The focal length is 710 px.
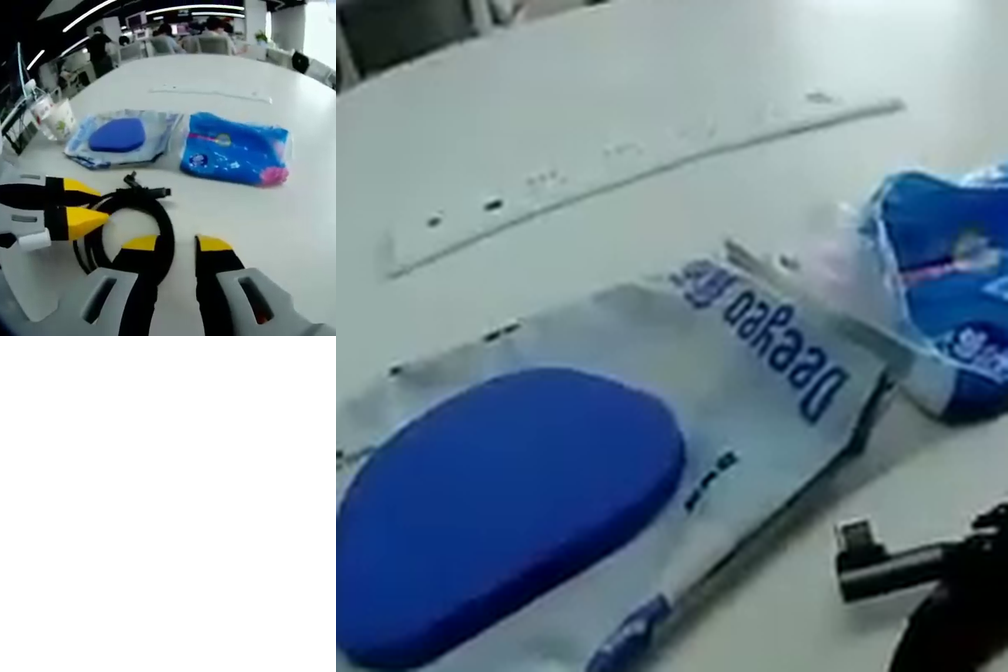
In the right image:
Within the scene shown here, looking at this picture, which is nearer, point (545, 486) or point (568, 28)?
point (545, 486)

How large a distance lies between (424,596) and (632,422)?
0.071 meters

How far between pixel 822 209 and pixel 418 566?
8.30 inches

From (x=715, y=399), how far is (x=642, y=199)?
0.158 metres

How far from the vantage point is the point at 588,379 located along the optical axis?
204 mm

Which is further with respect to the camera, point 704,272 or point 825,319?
point 704,272

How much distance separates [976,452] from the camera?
6.78 inches

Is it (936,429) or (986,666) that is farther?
(936,429)

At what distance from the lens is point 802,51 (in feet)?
1.652

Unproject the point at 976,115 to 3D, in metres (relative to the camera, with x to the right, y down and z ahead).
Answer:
(0.164, -0.132, 0.365)

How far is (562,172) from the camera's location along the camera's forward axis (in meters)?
0.374

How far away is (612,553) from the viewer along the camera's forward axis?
0.164 meters

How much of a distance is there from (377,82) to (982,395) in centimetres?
80.0

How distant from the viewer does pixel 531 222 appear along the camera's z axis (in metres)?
0.332

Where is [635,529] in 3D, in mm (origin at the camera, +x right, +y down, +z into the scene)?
(-10, 45, 166)

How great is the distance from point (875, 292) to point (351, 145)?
0.518 m

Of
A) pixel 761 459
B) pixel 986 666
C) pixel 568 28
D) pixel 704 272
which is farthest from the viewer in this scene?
pixel 568 28

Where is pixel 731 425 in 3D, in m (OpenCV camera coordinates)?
(0.016, 0.024, 0.186)

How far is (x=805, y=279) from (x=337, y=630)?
16.1 centimetres

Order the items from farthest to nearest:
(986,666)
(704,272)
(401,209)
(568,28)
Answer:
(568,28)
(401,209)
(704,272)
(986,666)

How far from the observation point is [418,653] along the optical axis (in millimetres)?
150

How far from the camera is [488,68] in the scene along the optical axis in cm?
64.3

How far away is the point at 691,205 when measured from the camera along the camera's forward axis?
0.314 m
